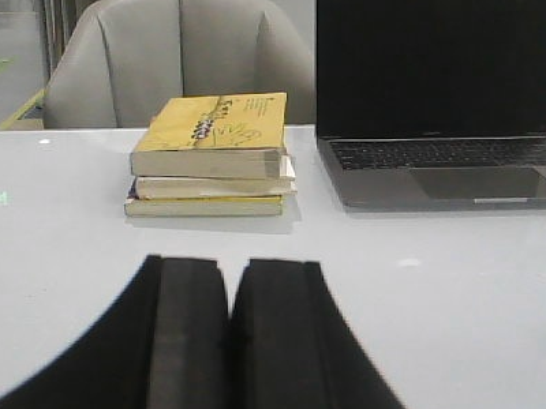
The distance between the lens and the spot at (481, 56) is 0.84 m.
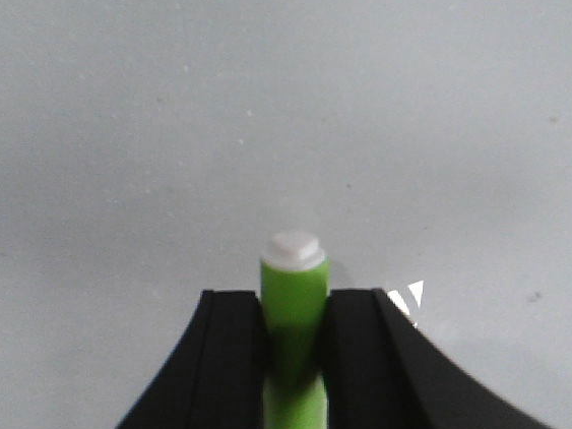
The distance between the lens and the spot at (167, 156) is 0.14 m.
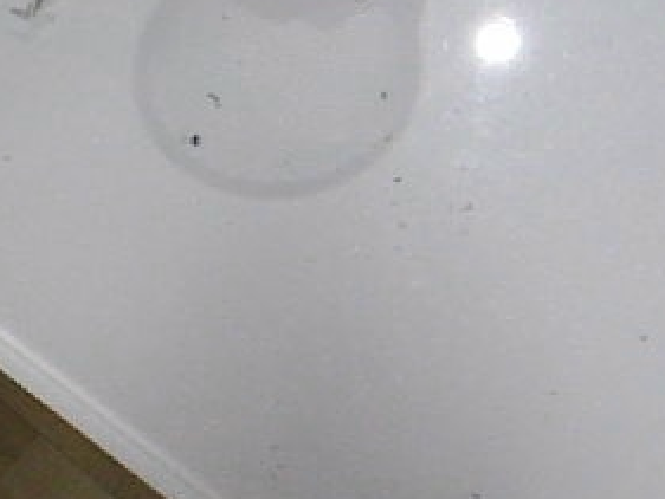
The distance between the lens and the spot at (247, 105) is 0.38 m.
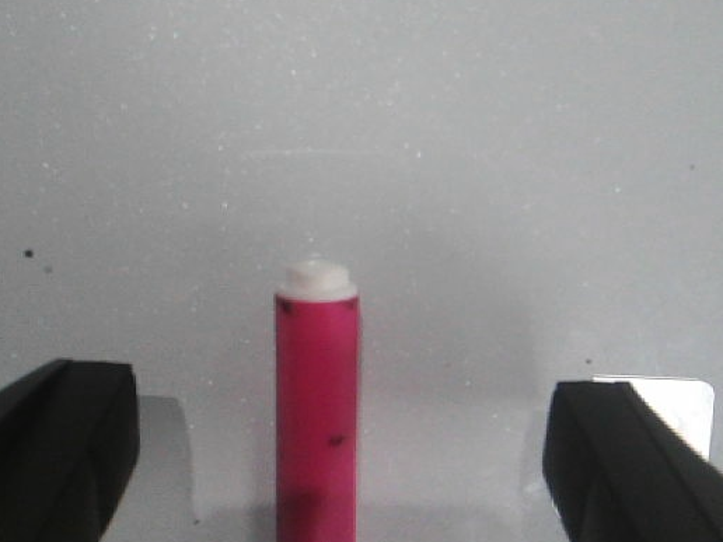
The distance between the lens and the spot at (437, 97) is 0.14 m.
